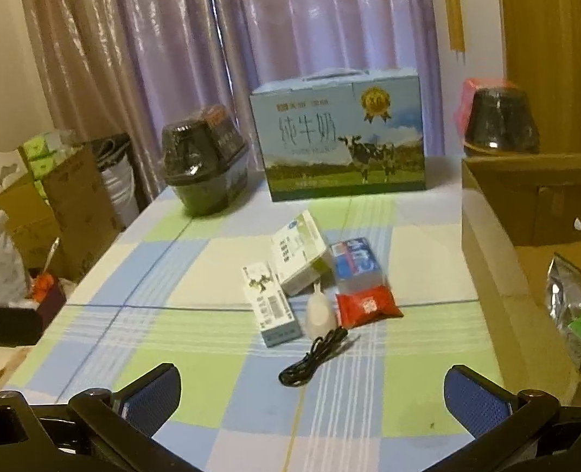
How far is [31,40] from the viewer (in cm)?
155.6

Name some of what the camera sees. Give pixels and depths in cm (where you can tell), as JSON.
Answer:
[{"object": "red foil sachet", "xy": [367, 308], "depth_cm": 41.7}, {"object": "blue-labelled clear plastic case", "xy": [357, 265]}, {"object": "small white plastic bottle", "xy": [320, 316], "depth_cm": 42.0}, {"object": "coiled black cable", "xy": [313, 363]}, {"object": "open brown cardboard box", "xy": [492, 242], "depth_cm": 32.8}]

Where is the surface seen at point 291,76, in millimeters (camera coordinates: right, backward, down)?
(-1, -1526, -632)

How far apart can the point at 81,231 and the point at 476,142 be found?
1.25 metres

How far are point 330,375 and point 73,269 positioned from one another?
1139mm

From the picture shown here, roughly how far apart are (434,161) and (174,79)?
4.053 ft

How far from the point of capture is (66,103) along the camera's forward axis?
1.75 m

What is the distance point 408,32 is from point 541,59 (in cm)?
79.6

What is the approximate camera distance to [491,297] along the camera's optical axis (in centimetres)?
35.0

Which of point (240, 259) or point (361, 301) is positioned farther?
point (240, 259)

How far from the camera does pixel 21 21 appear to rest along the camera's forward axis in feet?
4.98

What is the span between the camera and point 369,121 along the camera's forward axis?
611 mm

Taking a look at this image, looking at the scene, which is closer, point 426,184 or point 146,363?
point 146,363

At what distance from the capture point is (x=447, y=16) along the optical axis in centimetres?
98.9

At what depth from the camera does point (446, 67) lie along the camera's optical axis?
4.002ft

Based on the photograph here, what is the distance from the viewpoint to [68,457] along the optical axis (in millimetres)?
56

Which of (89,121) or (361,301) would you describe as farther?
(89,121)

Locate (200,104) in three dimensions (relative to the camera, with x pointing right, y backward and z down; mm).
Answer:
(-374, -1604, -548)
